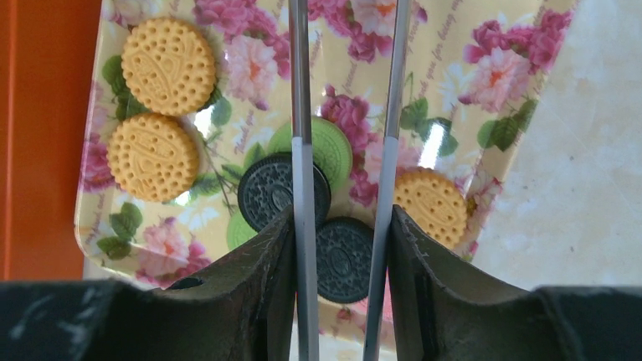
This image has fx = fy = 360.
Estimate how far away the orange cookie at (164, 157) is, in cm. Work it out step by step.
Real span ≈ 4.9 cm
Endpoints: (108, 157), (197, 157)
Span in pixels = 197 - 108 = 89 px
Distance from the camera = focal length · real span / span in pixels = 360 · 4.9 / 89 = 19.8 cm
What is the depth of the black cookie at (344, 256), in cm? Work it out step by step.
Real span ≈ 4.7 cm
Endpoints: (344, 217), (344, 303)
Span in pixels = 303 - 217 = 86 px
Distance from the camera = focal length · real span / span in pixels = 360 · 4.7 / 86 = 19.7 cm
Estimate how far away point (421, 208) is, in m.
0.19
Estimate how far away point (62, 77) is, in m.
0.17
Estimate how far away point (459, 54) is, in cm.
18.2
